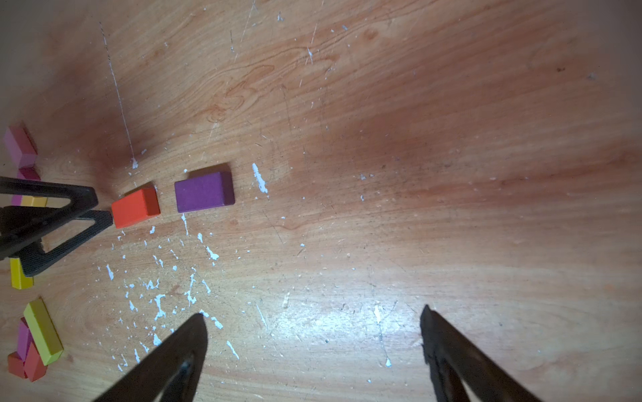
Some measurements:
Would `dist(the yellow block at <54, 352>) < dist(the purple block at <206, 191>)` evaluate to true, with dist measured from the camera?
No.

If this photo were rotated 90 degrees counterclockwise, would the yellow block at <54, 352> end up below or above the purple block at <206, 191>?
Below.

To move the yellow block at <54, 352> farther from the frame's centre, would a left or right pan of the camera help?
Right.

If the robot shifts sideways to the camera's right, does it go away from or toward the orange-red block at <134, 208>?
Away from.

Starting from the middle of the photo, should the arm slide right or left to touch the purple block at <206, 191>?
Left.

